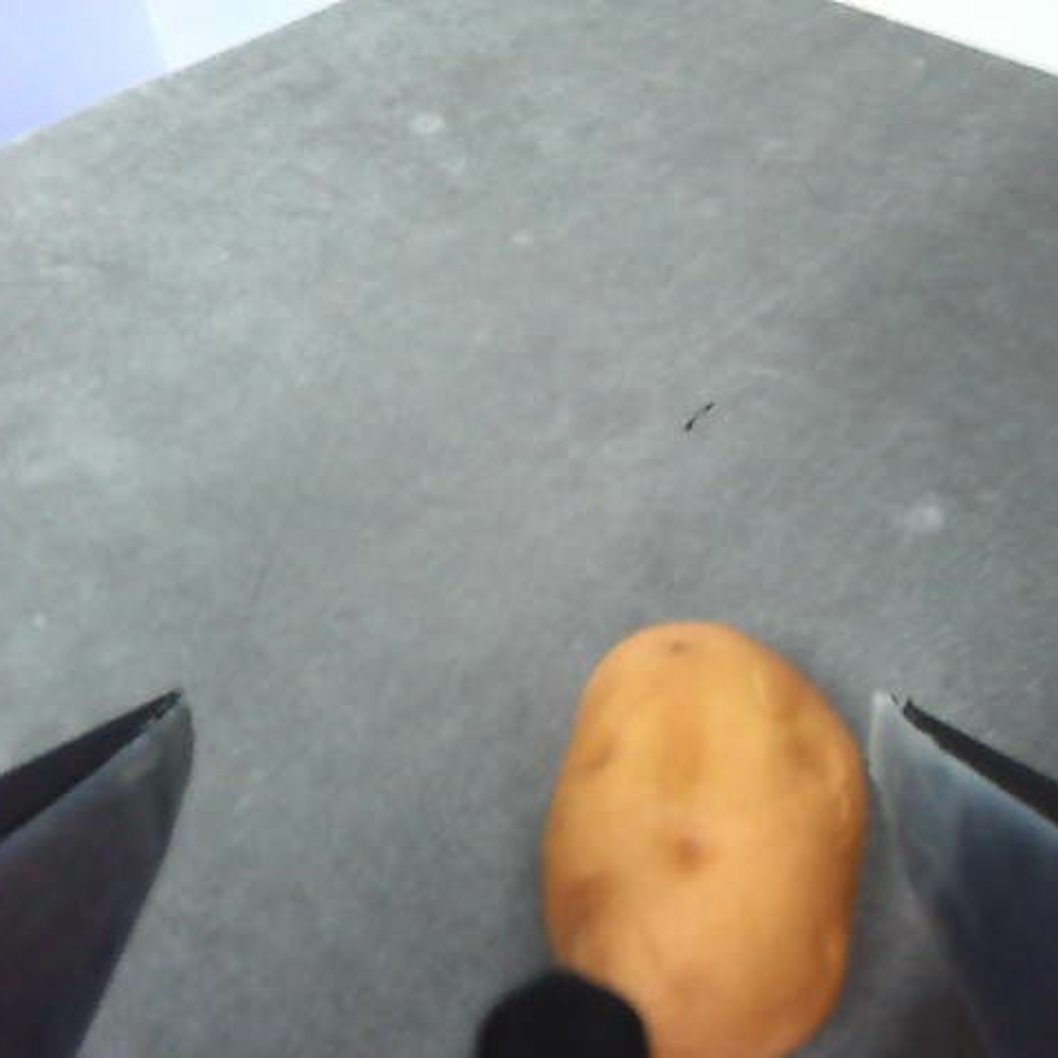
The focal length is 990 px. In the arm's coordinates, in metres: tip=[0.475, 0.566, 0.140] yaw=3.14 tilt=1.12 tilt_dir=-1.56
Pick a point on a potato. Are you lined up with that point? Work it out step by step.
Potato: pixel (708, 838)
Where the gripper would land if lowered vertically: (554, 935)
Gap right in the image: about 0.028 m
Gap up in the image: about 0.009 m
Image right, in the arm's axes = (cos(yaw), sin(yaw)) = (cos(3.14), sin(3.14)) = (-1.000, 0.002)
Image up, in the arm's axes = (-sin(yaw), cos(yaw)) = (-0.002, -1.000)
Move = gap right * image right + gap up * image up = 0.028 * (-1.000, 0.002) + 0.009 * (-0.002, -1.000) = (-0.028, -0.009) m
New position = tip + move = (0.475, 0.566) + (-0.028, -0.009) = (0.447, 0.557) m
Distance to move = sqrt((-0.028)^2 + (-0.009)^2) = 0.029 m
Lined up (within 0.02 m)? 0.029 >= 0.02, so no
